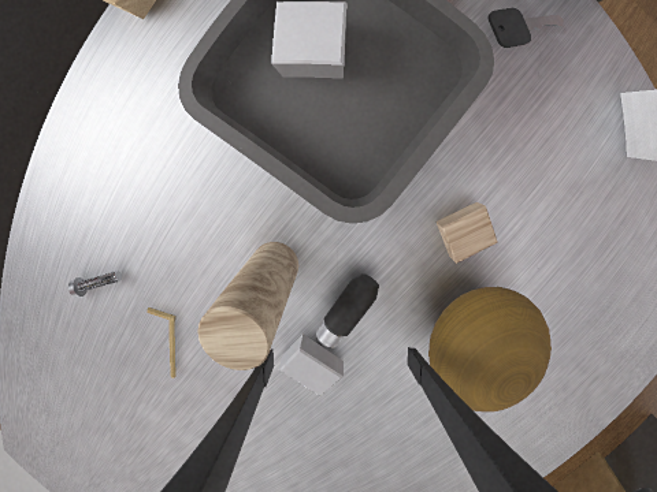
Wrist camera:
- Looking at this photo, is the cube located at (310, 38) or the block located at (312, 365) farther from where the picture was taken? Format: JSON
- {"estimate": "block"}
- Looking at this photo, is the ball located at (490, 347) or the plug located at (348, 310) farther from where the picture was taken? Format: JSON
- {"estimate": "plug"}
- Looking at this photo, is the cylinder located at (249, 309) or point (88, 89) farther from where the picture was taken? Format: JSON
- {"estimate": "point (88, 89)"}
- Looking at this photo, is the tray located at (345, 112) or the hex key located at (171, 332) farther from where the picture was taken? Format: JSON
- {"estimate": "hex key"}
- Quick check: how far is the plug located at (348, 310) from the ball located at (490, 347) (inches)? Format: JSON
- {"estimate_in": 3.2}
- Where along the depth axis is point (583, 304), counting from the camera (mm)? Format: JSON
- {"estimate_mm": 198}
